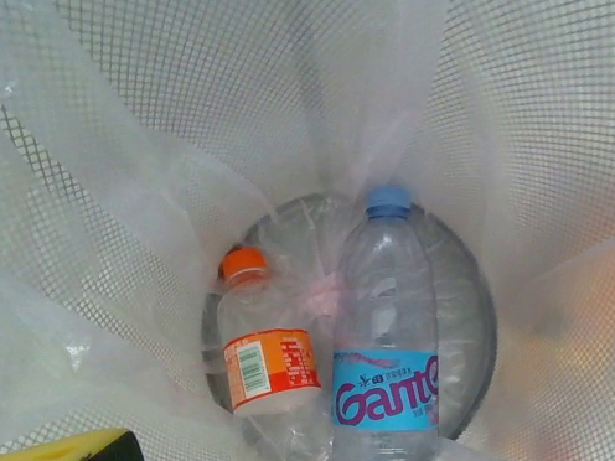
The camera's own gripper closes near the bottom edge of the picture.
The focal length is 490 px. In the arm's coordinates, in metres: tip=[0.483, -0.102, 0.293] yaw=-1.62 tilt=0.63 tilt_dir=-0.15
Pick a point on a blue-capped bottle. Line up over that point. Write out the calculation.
Blue-capped bottle: pixel (386, 374)
Spot straight below the gripper: (357, 393)
Error right in the picture ≈ 0.018 m
Error up in the picture ≈ 0.012 m
Picture right, in the arm's axes = (cos(yaw), sin(yaw)) = (cos(-1.62), sin(-1.62)) = (-0.049, -0.999)
Picture up, in the arm's axes = (-sin(yaw), cos(yaw)) = (0.999, -0.049)
Move = error right * picture right + error up * picture up = 0.018 * (-0.049, -0.999) + 0.012 * (0.999, -0.049) = (0.011, -0.019) m
Goal = tip + move = (0.483, -0.102) + (0.011, -0.019) = (0.494, -0.121) m
Distance to move = sqrt(0.011^2 + (-0.019)^2) = 0.022 m
Already lined up (within 0.02 m)? 0.022 >= 0.02, so no
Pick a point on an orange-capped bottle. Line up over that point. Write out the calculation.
Orange-capped bottle: pixel (267, 368)
Spot straight below the gripper: (357, 393)
Error right in the picture ≈ -0.056 m
Error up in the picture ≈ 0.014 m
Picture right, in the arm's axes = (cos(yaw), sin(yaw)) = (cos(-1.62), sin(-1.62)) = (-0.049, -0.999)
Picture up, in the arm's axes = (-sin(yaw), cos(yaw)) = (0.999, -0.049)
Move = error right * picture right + error up * picture up = -0.056 * (-0.049, -0.999) + 0.014 * (0.999, -0.049) = (0.017, 0.055) m
Goal = tip + move = (0.483, -0.102) + (0.017, 0.055) = (0.500, -0.047) m
Distance to move = sqrt(0.017^2 + 0.055^2) = 0.058 m
Already lined up (within 0.02 m)? 0.058 >= 0.02, so no
